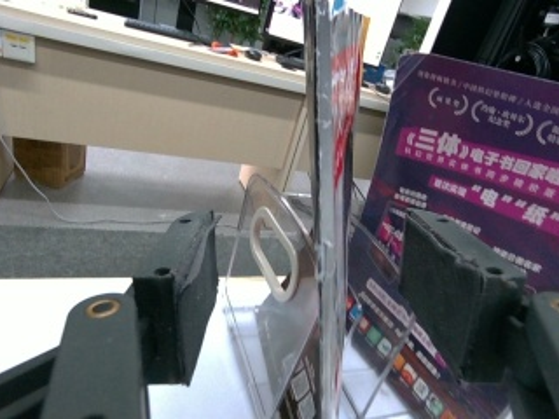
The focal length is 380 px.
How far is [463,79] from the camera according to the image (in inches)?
10.42

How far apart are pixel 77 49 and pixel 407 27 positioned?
4807 mm

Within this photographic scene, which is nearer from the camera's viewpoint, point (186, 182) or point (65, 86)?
point (65, 86)

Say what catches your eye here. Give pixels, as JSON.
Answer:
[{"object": "clear rack", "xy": [271, 288]}]

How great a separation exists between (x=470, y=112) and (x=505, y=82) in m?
0.028

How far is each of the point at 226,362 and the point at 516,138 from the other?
0.272 m

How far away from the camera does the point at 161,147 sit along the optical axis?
1.477 m

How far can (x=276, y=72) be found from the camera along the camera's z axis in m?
1.466

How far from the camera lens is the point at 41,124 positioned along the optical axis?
1292 mm

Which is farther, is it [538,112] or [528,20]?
[528,20]

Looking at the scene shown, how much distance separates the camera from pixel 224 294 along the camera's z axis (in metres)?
0.381

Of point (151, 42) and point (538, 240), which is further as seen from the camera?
point (151, 42)

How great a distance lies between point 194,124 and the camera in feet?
4.820

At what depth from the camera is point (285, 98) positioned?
5.028 feet

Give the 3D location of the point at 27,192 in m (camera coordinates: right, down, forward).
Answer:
(-1.067, -0.070, 1.578)

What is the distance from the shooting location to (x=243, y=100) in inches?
58.24

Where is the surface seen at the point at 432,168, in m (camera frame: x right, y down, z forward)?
(0.122, -0.033, 0.301)

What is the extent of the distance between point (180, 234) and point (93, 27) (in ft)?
4.616
